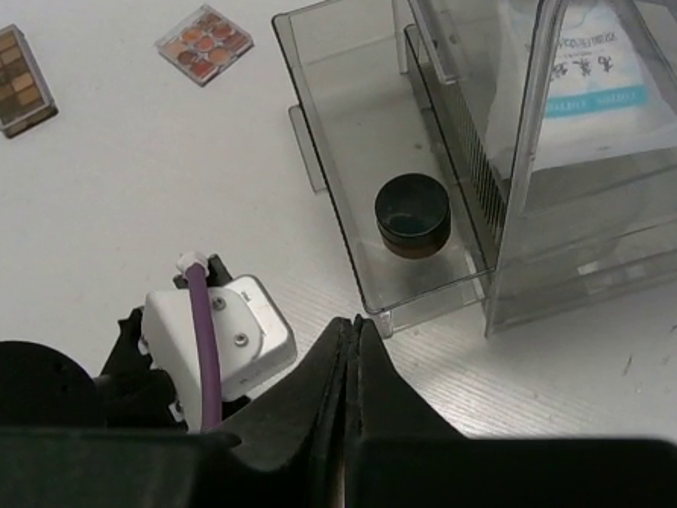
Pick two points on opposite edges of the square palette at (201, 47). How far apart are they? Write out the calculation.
Physical span ≈ 6.9 cm
Endpoints: (177, 67), (233, 22)
Span in pixels = √((233 − 177)² + (67 − 22)²) = 72 px
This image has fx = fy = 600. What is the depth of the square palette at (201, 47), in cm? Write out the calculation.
Distance = focal length × physical span ÷ span in pixels = 600 × 6.9 ÷ 72 = 57.5 cm
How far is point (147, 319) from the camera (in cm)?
27.0
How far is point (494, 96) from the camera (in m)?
0.309
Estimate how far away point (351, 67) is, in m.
0.490
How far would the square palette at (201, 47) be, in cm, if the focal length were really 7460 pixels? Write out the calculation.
Distance = focal length × physical span ÷ span in pixels = 7460 × 6.9 ÷ 72 = 714.9 cm
